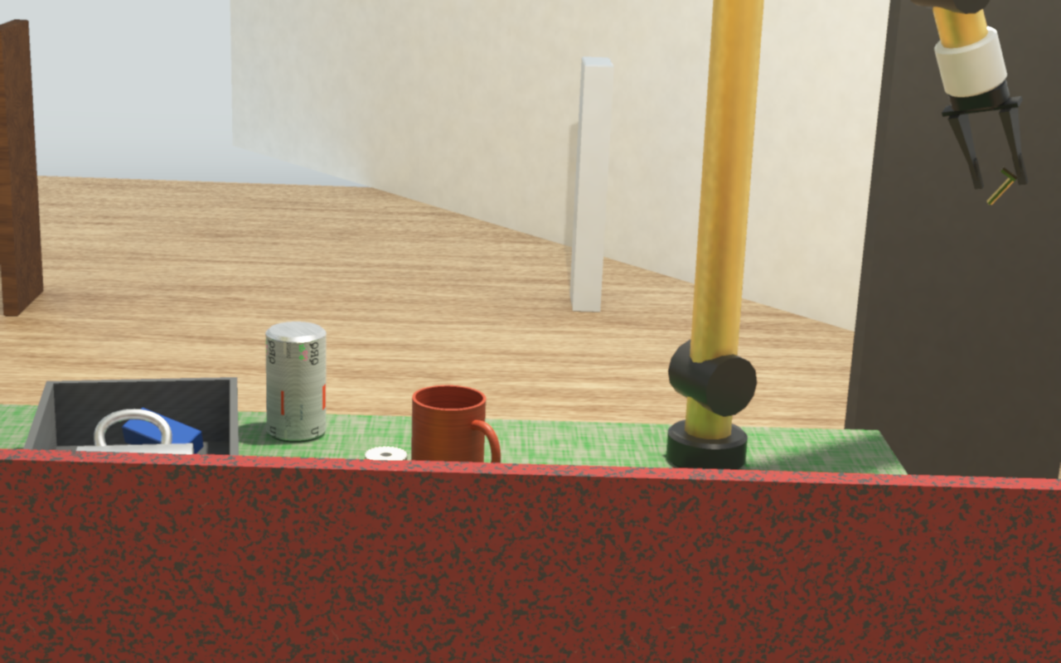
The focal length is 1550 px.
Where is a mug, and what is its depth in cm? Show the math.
Position in the image: (451, 425)
Endpoints: (412, 422), (488, 424)
Size in the image = sqrt((488 - 412)**2 + (424 - 422)**2) = 76 px
Physical size ~ 7.8 cm
Depth = focal length * physical size / size in the image = 1550 * 7.8 / 76 = 159.1 cm
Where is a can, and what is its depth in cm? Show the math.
Position in the image: (295, 381)
Endpoints: (295, 321), (295, 442)
Size in the image = 442 - 321 = 121 px
Physical size ~ 13.2 cm
Depth = focal length * physical size / size in the image = 1550 * 13.2 / 121 = 169.1 cm
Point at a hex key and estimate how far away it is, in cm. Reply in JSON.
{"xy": [1003, 186], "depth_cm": 181.4}
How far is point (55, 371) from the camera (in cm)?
392.0
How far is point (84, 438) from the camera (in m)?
1.68
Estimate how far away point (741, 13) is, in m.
1.54
